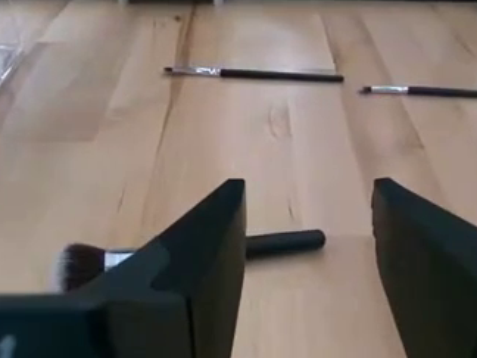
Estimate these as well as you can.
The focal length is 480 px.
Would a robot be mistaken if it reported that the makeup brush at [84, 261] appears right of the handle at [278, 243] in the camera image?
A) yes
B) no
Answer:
A)
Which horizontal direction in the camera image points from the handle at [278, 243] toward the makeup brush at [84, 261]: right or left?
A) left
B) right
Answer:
A)
